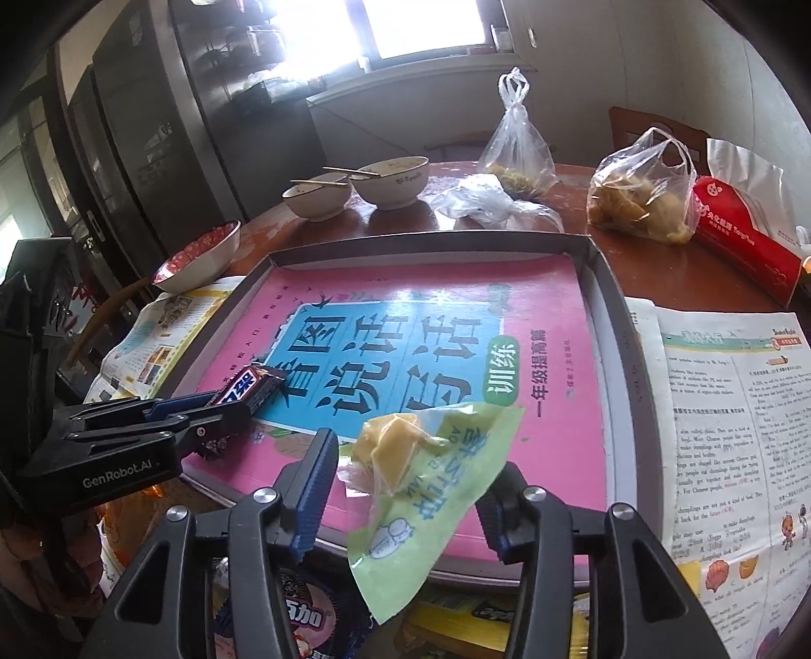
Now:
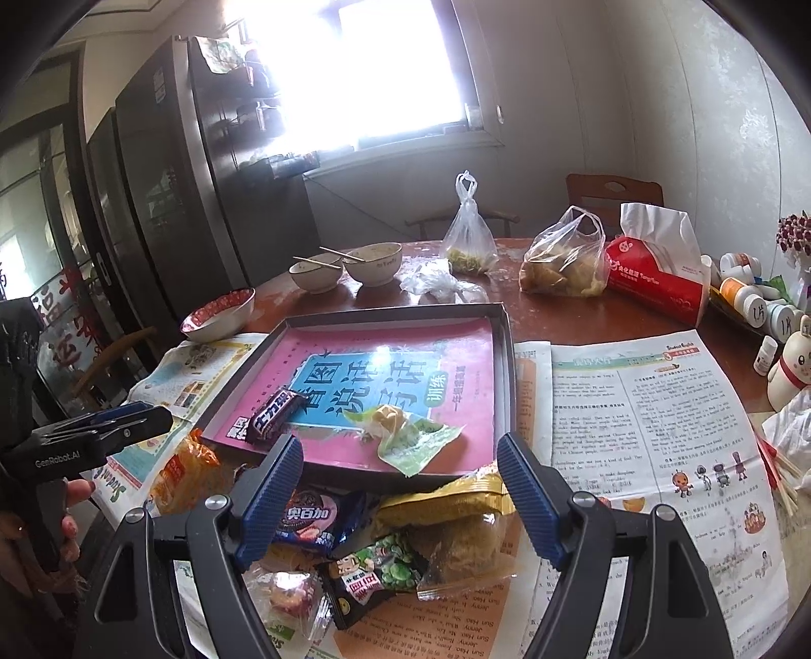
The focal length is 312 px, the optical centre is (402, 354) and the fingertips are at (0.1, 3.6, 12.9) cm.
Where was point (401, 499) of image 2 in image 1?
[445, 627]
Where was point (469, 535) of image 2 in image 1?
out of view
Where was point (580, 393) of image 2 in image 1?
[698, 388]
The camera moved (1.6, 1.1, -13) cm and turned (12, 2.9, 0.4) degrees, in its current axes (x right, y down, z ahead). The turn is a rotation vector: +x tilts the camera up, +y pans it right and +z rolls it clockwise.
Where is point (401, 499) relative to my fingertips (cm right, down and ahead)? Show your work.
Same point in image 1: (445, 627)
Lens distortion: too large to triangulate
Depth by eye ≈ 18.2 cm
Right of the camera ≈ 0.0 cm
Down from the camera ≈ 9.2 cm
Offset = (right, down, depth) - fingertips = (0.0, 9.2, 18.2) - (0.1, 3.6, 12.9) = (-0.1, 5.6, 5.3) cm
Between the fingers? no
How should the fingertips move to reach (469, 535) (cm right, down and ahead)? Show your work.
Same point in image 1: out of view, so can't triangulate
Depth by eye ≈ 15.6 cm
Right of the camera ≈ 3.9 cm
Down from the camera ≈ 10.4 cm
Offset = (right, down, depth) - fingertips = (3.9, 10.4, 15.6) - (0.1, 3.6, 12.9) = (3.8, 6.8, 2.7) cm
Between the fingers? no
